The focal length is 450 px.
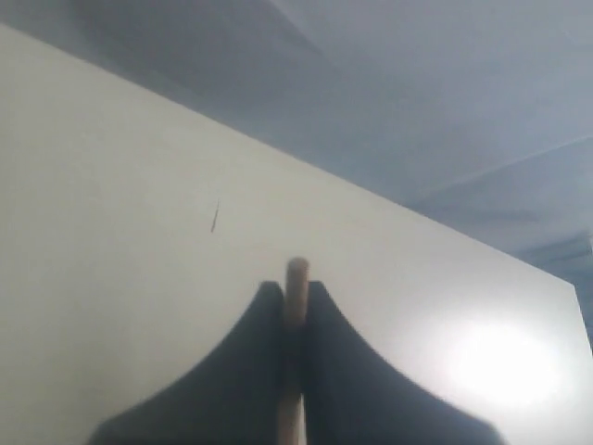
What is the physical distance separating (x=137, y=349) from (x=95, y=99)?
139 mm

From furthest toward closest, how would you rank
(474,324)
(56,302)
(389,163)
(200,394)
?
(474,324) > (389,163) > (56,302) > (200,394)

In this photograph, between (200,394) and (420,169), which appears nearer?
(200,394)

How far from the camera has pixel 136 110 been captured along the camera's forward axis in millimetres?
277

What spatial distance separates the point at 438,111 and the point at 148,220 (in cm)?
25.3

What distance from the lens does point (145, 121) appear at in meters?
0.278

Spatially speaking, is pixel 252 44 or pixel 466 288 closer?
pixel 252 44

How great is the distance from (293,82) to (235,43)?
5.7cm

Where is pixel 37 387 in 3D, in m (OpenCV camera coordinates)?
(-0.108, 0.078, 0.194)

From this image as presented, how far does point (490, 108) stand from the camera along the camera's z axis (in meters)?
0.385

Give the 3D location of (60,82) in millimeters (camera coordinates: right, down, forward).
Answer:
(-126, -64, 247)

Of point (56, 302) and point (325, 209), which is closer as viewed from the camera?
point (56, 302)

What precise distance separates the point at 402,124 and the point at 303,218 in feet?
0.410

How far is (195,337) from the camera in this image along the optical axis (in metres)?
0.254

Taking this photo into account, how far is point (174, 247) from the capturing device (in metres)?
0.262

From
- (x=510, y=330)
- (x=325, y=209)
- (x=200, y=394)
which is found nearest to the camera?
(x=200, y=394)

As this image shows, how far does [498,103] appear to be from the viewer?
1.243 ft

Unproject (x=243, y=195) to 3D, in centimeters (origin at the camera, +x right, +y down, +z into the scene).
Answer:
(-3.6, -0.5, 31.5)

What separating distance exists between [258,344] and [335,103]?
0.307 meters

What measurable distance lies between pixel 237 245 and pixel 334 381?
231mm

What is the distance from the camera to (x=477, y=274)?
1.835ft

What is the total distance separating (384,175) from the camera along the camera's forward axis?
0.462 meters

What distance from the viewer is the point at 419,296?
44.3 centimetres
